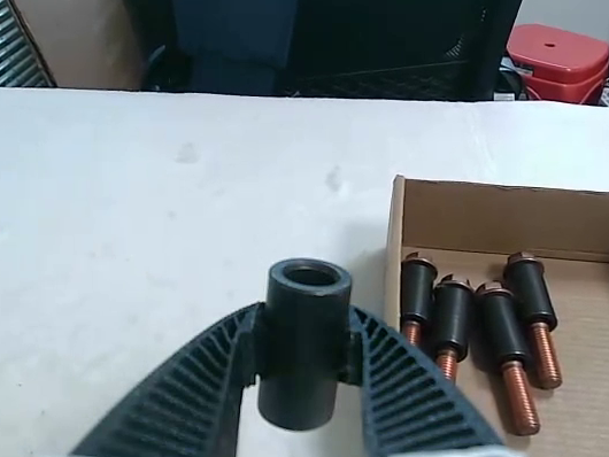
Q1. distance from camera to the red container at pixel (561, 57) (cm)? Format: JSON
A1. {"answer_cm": 122.7}

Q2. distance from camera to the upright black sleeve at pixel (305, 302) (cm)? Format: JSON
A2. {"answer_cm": 12.1}

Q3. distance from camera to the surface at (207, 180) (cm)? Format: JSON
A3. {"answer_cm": 36.0}

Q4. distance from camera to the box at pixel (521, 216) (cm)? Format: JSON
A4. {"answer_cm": 27.3}

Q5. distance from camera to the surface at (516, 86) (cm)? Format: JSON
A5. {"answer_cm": 69.7}

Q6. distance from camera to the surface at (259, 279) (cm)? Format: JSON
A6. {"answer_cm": 28.6}

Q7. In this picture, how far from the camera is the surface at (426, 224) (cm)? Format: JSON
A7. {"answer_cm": 28.7}

